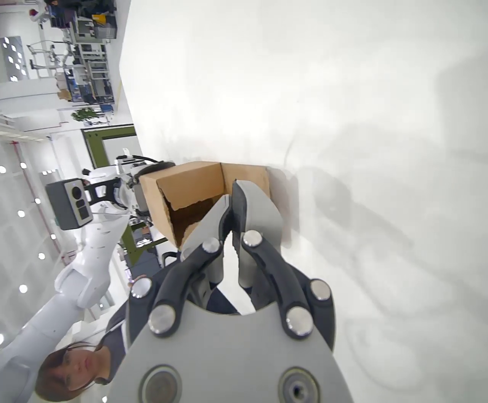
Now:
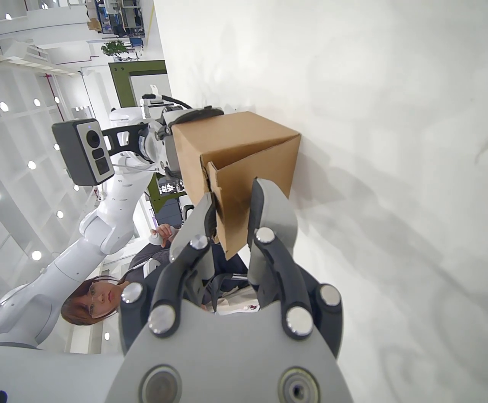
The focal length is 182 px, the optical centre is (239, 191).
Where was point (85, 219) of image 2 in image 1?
[61, 275]
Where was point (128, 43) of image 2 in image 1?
[98, 109]
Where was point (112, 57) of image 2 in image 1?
[82, 122]
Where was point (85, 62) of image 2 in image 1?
[54, 128]
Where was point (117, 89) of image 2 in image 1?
[90, 152]
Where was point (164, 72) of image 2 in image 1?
[134, 134]
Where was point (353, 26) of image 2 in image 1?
[233, 112]
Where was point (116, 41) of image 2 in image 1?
[86, 108]
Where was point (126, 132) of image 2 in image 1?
[104, 186]
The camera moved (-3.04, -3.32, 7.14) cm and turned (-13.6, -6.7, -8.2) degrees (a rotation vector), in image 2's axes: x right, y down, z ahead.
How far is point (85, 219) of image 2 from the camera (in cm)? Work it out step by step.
In image 1: (61, 275)
Lens distortion: too large to triangulate
Depth ~ 45.3 cm
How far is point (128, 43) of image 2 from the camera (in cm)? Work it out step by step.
In image 1: (98, 109)
Lens distortion: too large to triangulate
Depth ~ 438.6 cm
